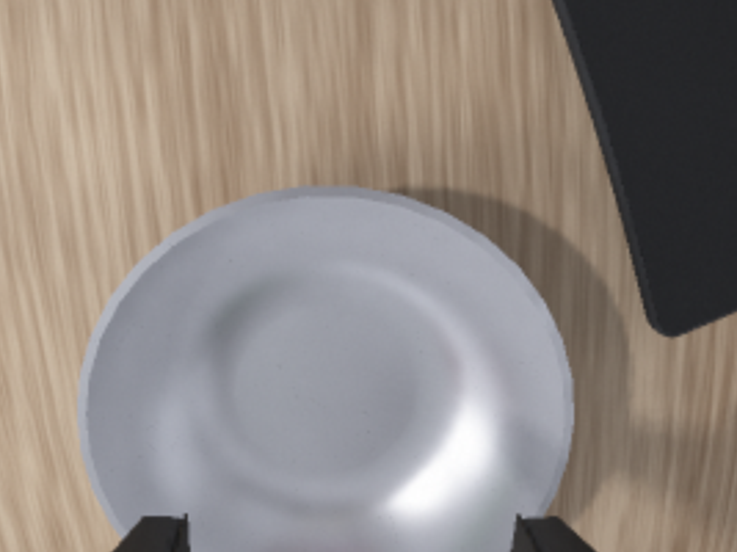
**Is the bowl at pixel column 327, row 407 more than 50 cm from where the picture was taken?**
No.

**Which would the camera see as farther away: the spot at column 611, row 528 or the phone at pixel column 680, row 109?**
The spot at column 611, row 528.

**Compute the depth of the spot at column 627, row 362 in camera coordinates. Answer in centimetres.**
26.9 cm.

